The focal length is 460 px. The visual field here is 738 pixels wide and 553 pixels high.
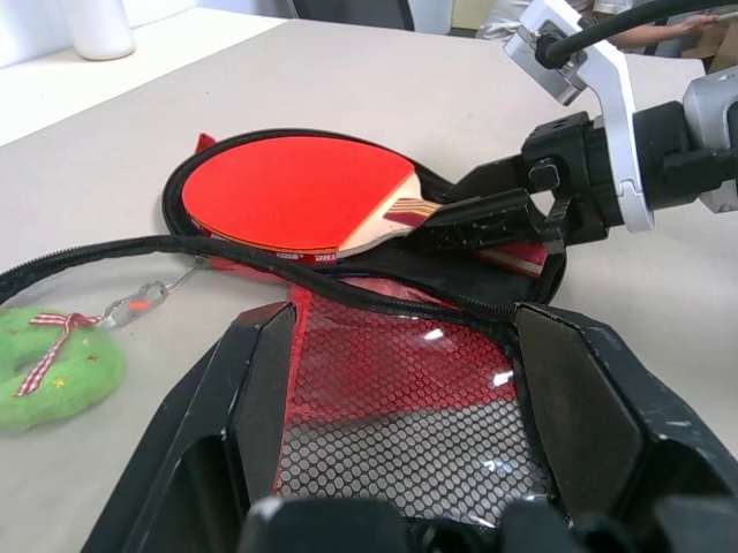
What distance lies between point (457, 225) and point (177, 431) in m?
0.200

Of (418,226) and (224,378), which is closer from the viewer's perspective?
(224,378)

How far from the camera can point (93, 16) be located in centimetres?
58.0

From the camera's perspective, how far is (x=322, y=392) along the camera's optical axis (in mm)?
191

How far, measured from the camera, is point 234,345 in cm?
7.4

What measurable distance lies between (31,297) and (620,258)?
1.098 ft

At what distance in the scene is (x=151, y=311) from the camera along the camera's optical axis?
0.779 feet

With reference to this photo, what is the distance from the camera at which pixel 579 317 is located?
0.085 meters

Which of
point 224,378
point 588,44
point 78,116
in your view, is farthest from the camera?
point 78,116

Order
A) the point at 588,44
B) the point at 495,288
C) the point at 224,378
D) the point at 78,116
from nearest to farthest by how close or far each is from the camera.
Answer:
the point at 224,378, the point at 588,44, the point at 495,288, the point at 78,116

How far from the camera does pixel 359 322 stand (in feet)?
0.718

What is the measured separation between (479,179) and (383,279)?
0.269ft

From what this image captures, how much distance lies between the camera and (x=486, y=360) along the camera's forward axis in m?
0.210

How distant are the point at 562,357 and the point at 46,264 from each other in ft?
0.775

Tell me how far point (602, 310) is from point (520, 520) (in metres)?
0.216

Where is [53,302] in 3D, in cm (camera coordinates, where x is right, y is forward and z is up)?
(-16.5, 23.9, -1.3)

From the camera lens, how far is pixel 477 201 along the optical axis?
9.35 inches

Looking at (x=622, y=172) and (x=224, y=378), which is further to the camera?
(x=622, y=172)

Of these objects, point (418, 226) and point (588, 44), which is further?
point (418, 226)

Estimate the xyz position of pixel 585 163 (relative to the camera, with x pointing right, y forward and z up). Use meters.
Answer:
(0.097, 0.202, 0.051)

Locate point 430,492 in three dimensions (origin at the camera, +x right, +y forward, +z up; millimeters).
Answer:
(23, 164, -78)

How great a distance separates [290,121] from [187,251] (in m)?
0.225

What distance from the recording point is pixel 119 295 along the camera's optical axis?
24.7cm
